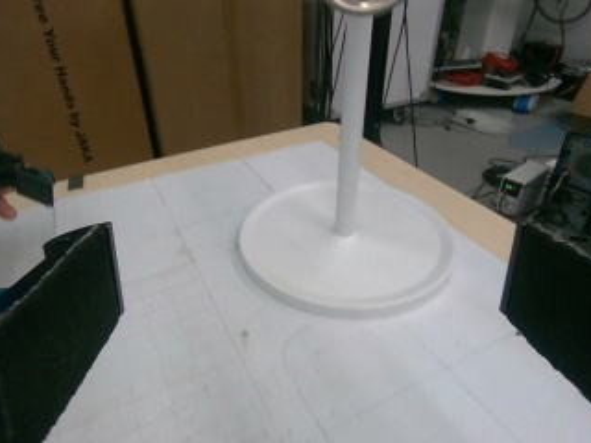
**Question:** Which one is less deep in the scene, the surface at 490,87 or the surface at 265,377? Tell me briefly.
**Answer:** the surface at 265,377

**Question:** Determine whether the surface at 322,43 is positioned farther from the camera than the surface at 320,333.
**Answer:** Yes.

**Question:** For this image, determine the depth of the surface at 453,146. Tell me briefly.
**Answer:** 2.19 m, roughly.

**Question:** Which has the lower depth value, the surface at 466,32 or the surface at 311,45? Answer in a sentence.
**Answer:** That's the surface at 311,45.

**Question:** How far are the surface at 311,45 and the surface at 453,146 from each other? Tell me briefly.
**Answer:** About 0.93 m.

